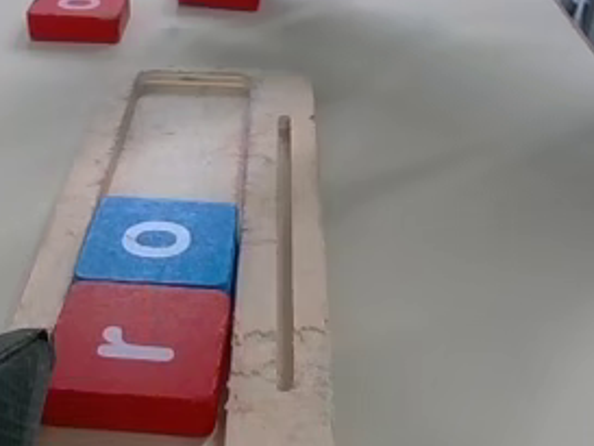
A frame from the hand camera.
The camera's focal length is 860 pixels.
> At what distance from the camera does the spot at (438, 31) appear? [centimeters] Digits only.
32.4
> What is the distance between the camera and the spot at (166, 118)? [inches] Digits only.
9.9
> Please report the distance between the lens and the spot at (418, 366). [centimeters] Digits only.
17.0
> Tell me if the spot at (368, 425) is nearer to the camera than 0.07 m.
No
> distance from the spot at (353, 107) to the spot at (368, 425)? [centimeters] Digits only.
13.1
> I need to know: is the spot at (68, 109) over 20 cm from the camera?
Yes
